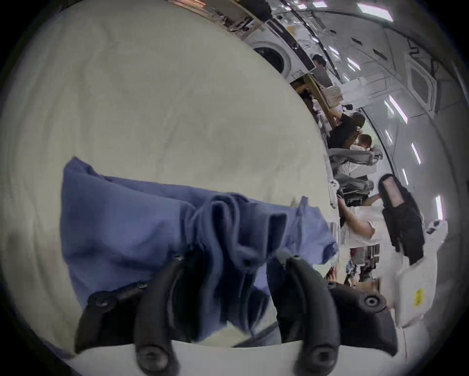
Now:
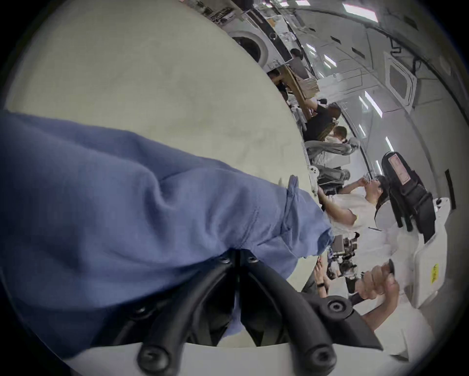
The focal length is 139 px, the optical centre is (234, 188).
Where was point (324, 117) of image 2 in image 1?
[348, 126]
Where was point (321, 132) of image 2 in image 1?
[346, 140]
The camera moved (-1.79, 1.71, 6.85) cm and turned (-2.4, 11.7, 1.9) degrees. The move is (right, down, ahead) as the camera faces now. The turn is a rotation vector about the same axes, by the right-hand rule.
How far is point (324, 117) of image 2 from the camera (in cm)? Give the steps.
In image 1: (348, 126)
Lens distortion: too large to triangulate
Depth ≈ 118.9 cm
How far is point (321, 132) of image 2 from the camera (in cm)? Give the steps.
In image 1: (346, 140)
Lens distortion: too large to triangulate
Depth ≈ 125.1 cm
